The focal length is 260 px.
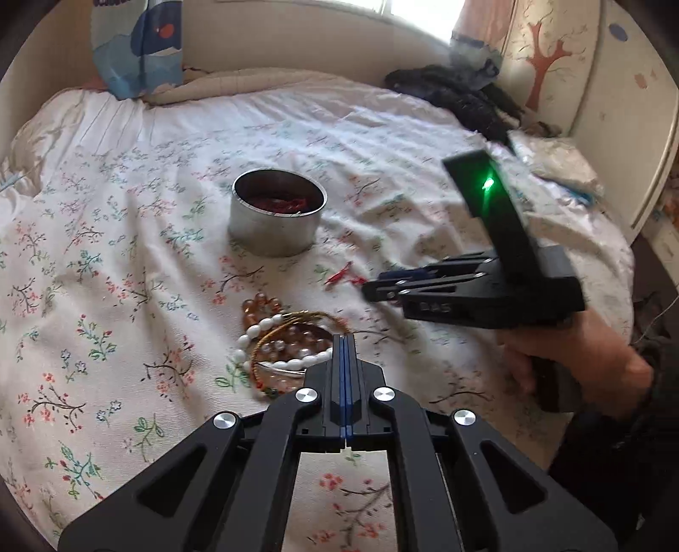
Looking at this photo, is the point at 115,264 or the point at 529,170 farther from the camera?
the point at 529,170

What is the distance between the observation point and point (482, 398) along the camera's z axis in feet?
0.52

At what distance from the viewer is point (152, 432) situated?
4.44 inches

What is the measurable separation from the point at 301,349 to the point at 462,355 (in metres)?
0.13

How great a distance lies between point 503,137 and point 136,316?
120.6 centimetres

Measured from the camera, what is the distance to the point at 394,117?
26.54 inches

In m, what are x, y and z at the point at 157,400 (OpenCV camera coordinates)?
(-0.121, 0.084, 0.131)

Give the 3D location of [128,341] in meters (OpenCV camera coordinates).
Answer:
(-0.167, 0.052, 0.156)

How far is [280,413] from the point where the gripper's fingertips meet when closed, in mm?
63

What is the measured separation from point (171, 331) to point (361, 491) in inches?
6.15

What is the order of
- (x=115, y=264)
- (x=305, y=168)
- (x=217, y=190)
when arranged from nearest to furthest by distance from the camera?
(x=115, y=264) → (x=217, y=190) → (x=305, y=168)

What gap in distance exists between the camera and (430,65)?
2.940 feet

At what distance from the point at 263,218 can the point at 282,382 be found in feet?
0.46

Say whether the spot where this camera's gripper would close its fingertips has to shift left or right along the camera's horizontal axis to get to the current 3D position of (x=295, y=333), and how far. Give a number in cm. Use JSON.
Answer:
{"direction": "left", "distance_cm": 2.9}

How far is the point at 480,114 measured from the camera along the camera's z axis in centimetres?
76.8

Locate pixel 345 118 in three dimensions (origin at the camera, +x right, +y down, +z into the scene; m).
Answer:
(0.023, -0.432, 0.624)

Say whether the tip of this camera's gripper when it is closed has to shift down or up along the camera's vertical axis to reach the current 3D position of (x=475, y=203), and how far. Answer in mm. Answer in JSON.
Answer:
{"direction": "up", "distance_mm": 75}

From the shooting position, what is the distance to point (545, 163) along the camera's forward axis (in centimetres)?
68.1

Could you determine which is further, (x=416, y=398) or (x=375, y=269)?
(x=375, y=269)

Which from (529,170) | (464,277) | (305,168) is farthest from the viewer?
(529,170)

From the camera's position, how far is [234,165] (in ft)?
1.11

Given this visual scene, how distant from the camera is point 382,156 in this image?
1.417 ft

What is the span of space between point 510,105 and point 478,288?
152.0 centimetres

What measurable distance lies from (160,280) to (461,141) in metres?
0.85

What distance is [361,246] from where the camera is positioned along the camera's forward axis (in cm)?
28.0

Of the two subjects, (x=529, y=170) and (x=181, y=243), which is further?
(x=529, y=170)

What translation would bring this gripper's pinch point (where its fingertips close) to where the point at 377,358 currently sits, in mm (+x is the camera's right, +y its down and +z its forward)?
(31, 26, 58)
